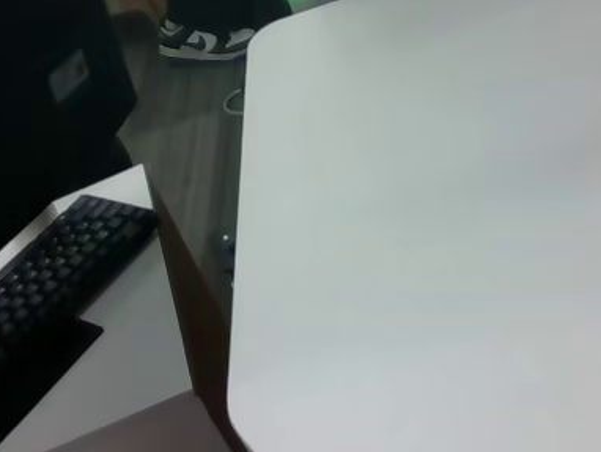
Next: pixel (214, 282) or pixel (186, 356), which is closer to the camera?
A) pixel (214, 282)
B) pixel (186, 356)
-> B
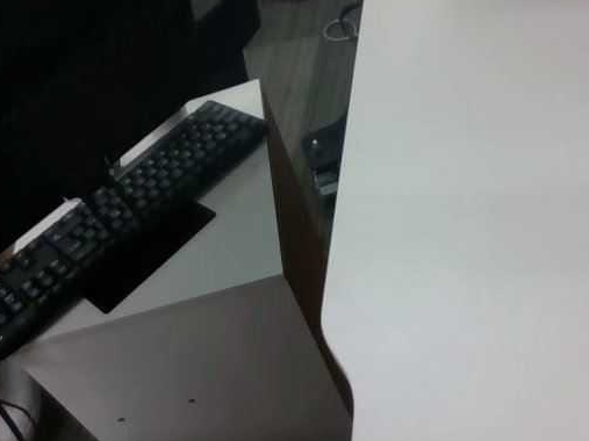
Next: pixel (546, 299) or pixel (313, 135), which is closer to the camera?
A) pixel (546, 299)
B) pixel (313, 135)
-> A
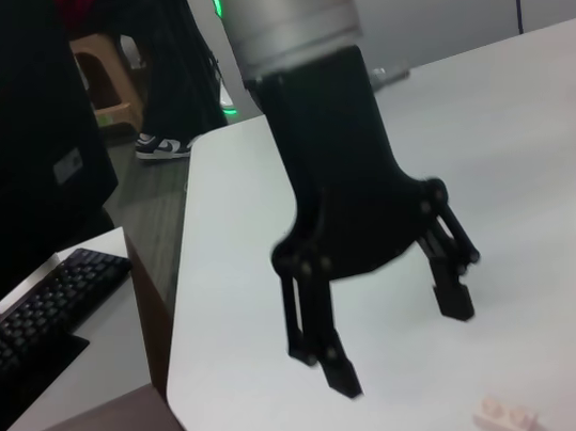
Next: pixel (167, 209) or pixel (229, 352), which is closer to the camera?
A) pixel (167, 209)
B) pixel (229, 352)
-> B
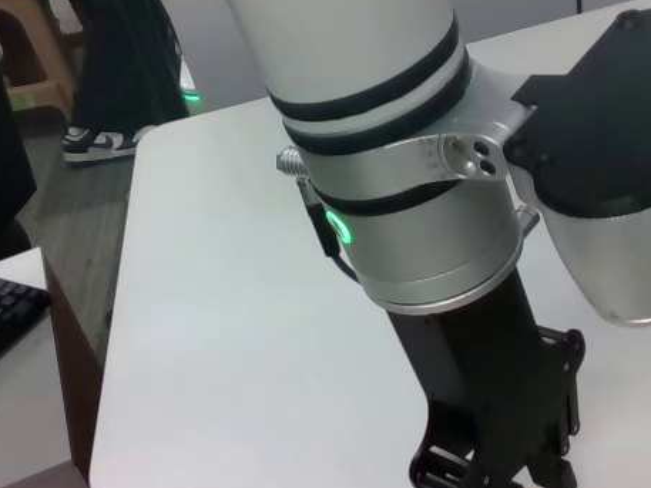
Next: pixel (449, 406) or pixel (46, 3), which is closer to the camera?
A) pixel (46, 3)
B) pixel (449, 406)
-> B
